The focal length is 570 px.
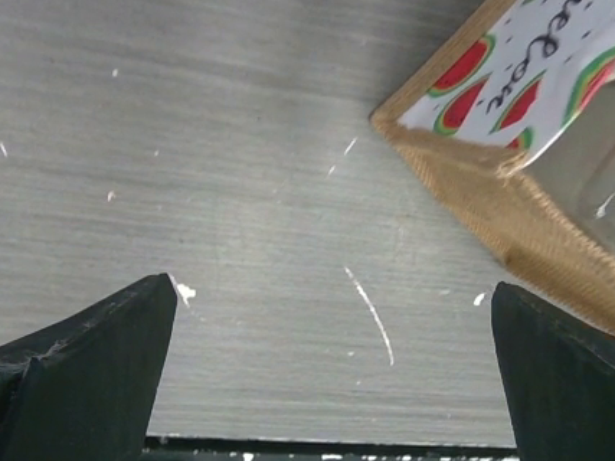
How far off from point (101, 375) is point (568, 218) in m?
0.154

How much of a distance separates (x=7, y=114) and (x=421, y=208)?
0.758ft

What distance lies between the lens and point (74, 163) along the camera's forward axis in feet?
0.993

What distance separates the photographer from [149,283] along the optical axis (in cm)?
14.0

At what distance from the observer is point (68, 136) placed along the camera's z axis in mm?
298

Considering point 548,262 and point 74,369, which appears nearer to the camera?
point 74,369

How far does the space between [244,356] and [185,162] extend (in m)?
0.126

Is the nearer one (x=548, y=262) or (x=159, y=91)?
(x=548, y=262)

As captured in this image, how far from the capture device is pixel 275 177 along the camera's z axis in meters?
0.323

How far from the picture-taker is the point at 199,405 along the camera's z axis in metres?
0.359

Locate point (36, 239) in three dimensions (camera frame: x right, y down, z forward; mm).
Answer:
(-146, 5, 311)

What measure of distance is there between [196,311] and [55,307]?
7.8cm

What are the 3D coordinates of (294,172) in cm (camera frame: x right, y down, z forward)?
(-0.7, -3.3, 32.4)

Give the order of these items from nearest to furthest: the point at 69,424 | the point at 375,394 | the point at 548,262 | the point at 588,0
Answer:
the point at 69,424 → the point at 588,0 → the point at 548,262 → the point at 375,394

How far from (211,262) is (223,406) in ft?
0.322

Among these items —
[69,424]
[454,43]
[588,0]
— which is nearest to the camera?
[69,424]

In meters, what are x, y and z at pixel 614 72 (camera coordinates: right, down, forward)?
(0.098, -0.051, 0.174)

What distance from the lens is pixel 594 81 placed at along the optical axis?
0.175 m

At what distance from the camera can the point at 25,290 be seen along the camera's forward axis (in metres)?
0.319

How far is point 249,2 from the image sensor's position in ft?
0.959

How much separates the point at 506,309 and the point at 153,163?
0.734 feet

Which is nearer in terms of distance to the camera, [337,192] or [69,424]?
[69,424]

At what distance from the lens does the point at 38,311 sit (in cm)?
32.4
